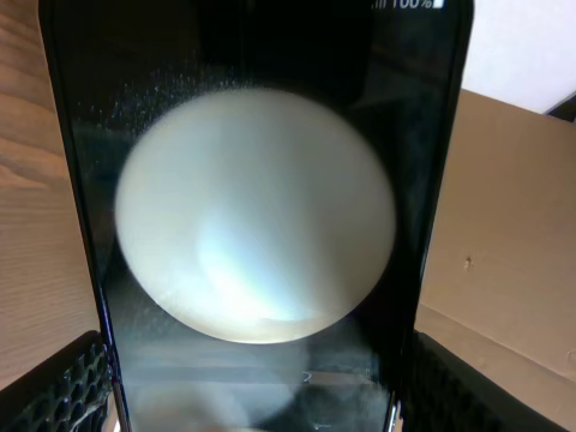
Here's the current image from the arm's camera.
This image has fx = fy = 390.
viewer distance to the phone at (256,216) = 8 centimeters
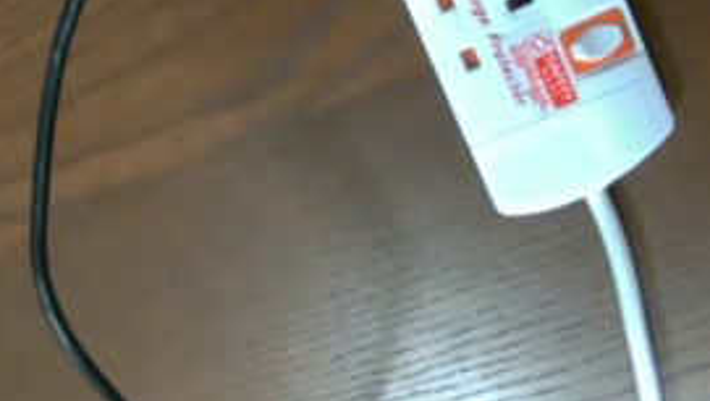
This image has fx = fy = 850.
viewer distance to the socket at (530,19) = 30 centimeters
